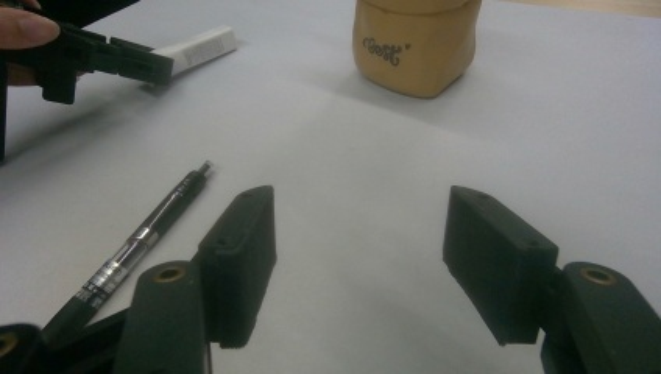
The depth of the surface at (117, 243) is 0.187 m.
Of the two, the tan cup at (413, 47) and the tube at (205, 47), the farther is the tube.
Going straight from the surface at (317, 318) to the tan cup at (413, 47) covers 0.165 m.
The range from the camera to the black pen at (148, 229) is 0.178 m.
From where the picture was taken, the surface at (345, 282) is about 0.154 m away.
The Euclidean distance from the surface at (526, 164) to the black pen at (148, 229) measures 0.207 m.
